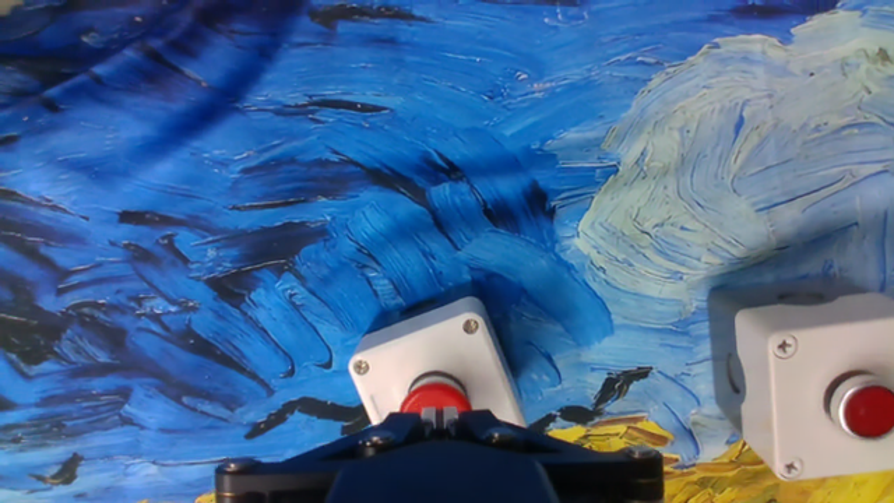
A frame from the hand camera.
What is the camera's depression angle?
79°

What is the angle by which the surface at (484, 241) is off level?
0°

